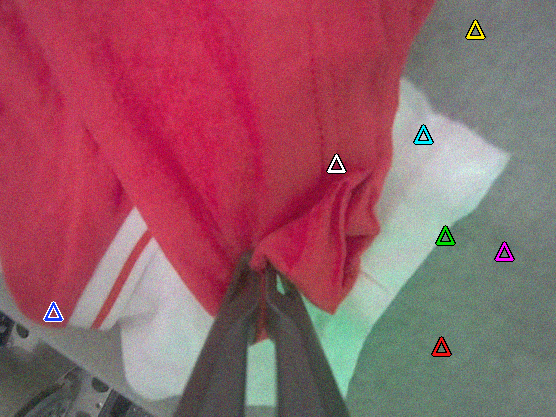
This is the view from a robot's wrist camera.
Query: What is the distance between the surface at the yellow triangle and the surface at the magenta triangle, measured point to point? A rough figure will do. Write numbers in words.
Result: eight centimetres
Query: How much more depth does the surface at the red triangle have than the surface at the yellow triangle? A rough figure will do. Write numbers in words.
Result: two centimetres
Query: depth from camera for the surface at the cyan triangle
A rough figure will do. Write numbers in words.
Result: ten centimetres
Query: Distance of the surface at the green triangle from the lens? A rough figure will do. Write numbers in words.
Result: twelve centimetres
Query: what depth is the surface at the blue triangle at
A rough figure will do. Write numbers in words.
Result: twelve centimetres
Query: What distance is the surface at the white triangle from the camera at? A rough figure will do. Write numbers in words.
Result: ten centimetres
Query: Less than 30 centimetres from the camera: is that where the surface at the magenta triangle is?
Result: yes
